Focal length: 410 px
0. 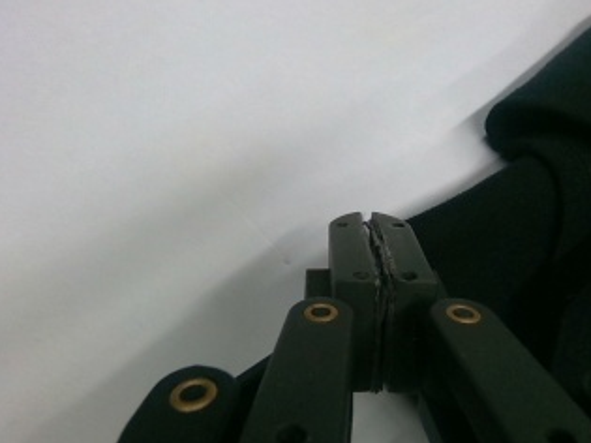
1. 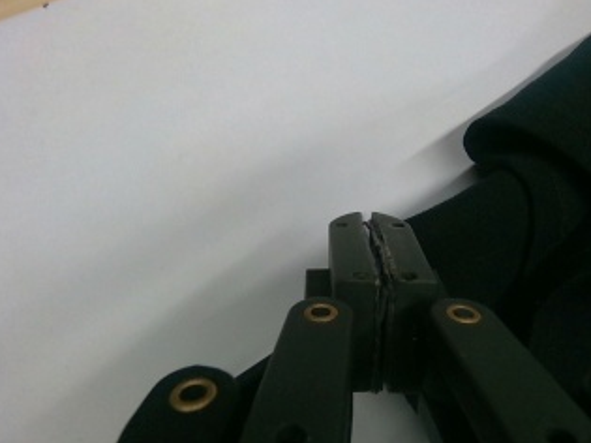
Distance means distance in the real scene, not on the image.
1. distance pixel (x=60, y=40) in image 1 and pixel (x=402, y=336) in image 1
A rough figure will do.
Around 235mm.
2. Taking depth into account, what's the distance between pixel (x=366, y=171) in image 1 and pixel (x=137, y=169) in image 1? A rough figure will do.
They're about 103mm apart.
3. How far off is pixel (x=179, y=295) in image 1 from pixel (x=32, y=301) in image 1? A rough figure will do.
Close to 55mm.
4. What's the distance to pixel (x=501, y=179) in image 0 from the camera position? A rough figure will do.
I'd say 148mm.
